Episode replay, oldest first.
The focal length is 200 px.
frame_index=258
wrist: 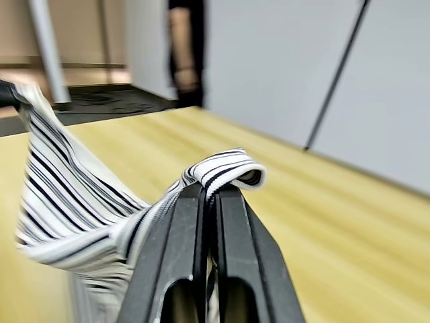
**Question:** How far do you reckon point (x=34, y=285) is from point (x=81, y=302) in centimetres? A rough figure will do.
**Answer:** It comes to 7 cm.

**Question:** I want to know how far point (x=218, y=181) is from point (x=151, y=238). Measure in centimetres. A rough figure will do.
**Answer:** About 4 cm apart.

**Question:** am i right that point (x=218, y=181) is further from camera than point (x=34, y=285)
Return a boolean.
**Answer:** false

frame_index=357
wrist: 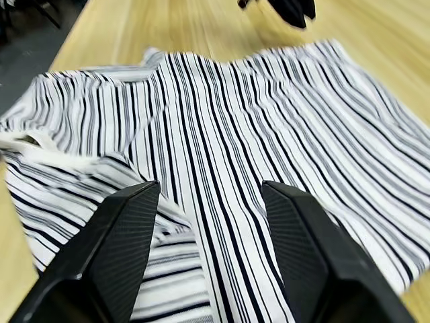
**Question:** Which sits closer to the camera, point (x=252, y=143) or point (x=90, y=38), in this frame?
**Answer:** Should be point (x=252, y=143).

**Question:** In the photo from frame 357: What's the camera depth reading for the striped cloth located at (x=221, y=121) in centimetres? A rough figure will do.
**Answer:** 22 cm.

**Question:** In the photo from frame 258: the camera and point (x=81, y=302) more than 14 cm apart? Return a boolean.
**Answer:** true

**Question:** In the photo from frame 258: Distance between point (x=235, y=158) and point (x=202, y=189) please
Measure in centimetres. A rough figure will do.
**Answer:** Straight line: 3 cm.

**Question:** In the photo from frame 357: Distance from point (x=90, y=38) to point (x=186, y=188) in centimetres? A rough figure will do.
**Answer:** Roughly 37 cm.

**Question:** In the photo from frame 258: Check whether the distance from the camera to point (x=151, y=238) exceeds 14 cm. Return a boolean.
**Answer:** false

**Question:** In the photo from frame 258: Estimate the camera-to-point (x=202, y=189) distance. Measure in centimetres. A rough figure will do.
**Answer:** It's roughly 8 cm from the lens.

